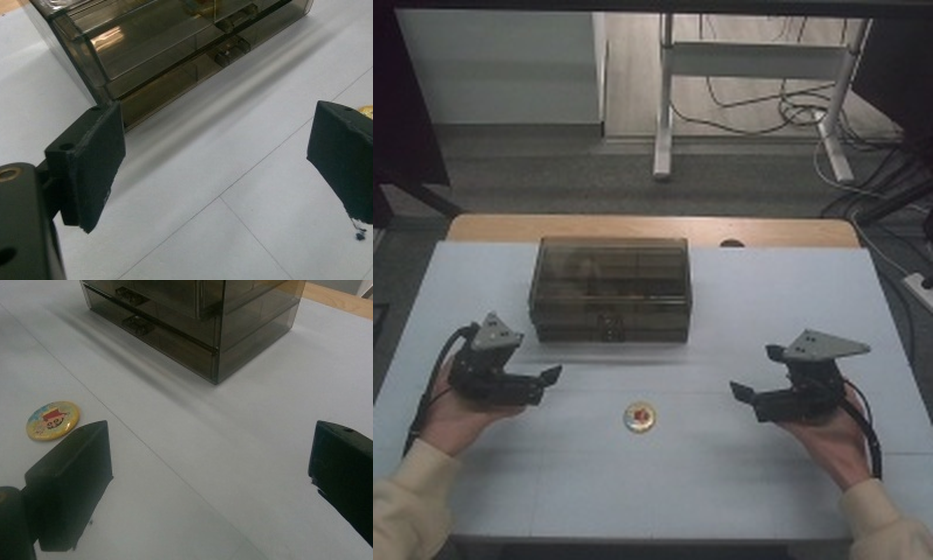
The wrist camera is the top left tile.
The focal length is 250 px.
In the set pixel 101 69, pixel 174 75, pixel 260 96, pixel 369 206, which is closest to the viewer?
pixel 369 206

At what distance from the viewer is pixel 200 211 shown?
16.7 cm

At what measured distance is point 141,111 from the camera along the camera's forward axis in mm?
195

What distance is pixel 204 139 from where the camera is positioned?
194mm

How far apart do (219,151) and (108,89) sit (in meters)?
0.088

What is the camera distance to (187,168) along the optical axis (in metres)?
0.183

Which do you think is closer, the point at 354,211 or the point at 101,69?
the point at 354,211

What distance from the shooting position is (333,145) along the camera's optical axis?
3.42 inches

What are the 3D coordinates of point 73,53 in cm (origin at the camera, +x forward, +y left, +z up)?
(12.2, 5.3, 4.1)

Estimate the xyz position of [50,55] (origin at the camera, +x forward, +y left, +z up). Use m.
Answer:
(0.247, 0.129, 0.081)

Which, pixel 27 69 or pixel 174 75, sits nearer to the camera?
pixel 174 75

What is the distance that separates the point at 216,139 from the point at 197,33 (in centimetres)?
7.8

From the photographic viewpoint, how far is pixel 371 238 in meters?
0.152

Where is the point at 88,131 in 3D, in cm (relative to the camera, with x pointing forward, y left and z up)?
(8.2, 3.1, 0.3)

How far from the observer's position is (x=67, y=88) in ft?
0.741

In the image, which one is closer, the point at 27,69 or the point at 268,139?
the point at 268,139

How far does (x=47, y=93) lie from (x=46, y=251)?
0.207 metres

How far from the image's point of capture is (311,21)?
0.254 m

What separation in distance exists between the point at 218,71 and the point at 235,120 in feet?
0.176

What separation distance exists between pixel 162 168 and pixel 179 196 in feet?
0.081

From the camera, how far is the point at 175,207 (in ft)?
0.557

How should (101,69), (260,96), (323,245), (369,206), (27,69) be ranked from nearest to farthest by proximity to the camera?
1. (369,206)
2. (101,69)
3. (323,245)
4. (260,96)
5. (27,69)

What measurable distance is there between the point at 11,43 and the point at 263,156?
0.866 ft
